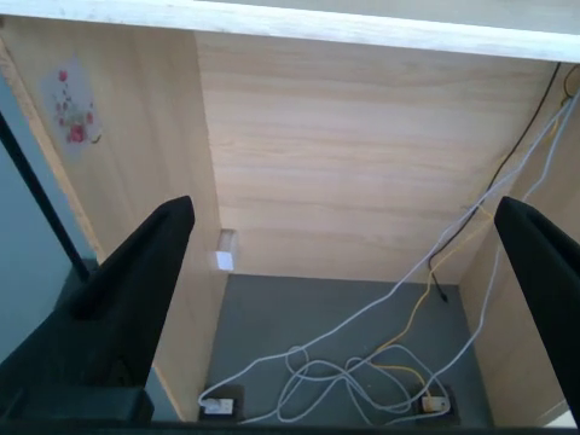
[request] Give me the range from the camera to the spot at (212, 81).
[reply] 831 mm
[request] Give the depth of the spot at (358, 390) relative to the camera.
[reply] 1067 mm
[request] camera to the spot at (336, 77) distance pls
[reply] 820 mm
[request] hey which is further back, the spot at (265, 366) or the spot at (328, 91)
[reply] The spot at (265, 366)
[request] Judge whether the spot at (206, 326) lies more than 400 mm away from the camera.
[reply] Yes
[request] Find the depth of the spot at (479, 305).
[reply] 1137 mm
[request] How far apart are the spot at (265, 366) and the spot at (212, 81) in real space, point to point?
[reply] 742 mm
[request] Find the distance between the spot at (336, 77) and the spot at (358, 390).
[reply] 794 mm
